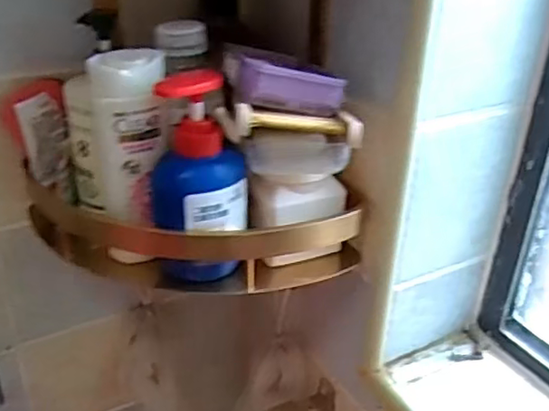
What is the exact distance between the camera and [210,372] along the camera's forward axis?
0.781 meters

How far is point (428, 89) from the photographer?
43.9 cm

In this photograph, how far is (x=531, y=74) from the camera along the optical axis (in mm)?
487

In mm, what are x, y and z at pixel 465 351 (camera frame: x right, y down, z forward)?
(185, 142, 593)

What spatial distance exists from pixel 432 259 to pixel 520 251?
0.082m

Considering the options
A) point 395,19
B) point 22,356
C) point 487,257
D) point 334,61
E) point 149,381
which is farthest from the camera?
point 149,381

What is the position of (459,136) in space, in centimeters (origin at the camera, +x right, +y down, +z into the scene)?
(14.6, -5.4, 48.0)

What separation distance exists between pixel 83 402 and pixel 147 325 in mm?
145

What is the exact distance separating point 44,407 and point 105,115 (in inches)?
17.69

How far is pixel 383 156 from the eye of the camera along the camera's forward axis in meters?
0.481

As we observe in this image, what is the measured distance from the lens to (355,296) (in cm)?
55.9

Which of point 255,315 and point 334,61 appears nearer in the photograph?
point 334,61

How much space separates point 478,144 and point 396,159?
0.078 metres

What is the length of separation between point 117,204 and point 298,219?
145 millimetres

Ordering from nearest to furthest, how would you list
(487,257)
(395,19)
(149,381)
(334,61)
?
(395,19), (334,61), (487,257), (149,381)

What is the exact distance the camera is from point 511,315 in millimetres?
581

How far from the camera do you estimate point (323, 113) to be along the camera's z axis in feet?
1.479

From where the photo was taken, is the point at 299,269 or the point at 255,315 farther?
the point at 255,315

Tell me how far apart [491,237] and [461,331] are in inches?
4.26

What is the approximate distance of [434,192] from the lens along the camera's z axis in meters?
0.500

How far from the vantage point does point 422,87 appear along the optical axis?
1.437ft

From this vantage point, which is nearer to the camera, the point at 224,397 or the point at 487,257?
the point at 487,257

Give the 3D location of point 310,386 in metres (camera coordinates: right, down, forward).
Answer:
(0.041, 0.204, 0.683)
